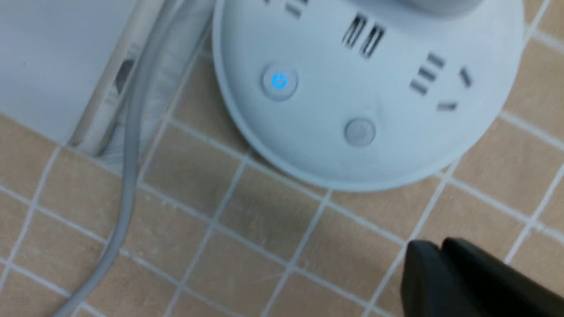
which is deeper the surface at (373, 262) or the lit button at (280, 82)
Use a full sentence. In terms of distance to the camera, between the surface at (373, 262) and the lit button at (280, 82) the larger belongs to the surface at (373, 262).
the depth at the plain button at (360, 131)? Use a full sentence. The camera sees the plain button at (360, 131) at a depth of 17.6 cm.
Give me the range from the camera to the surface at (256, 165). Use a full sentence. Looking through the camera, the surface at (256, 165) is about 21.3 cm away.
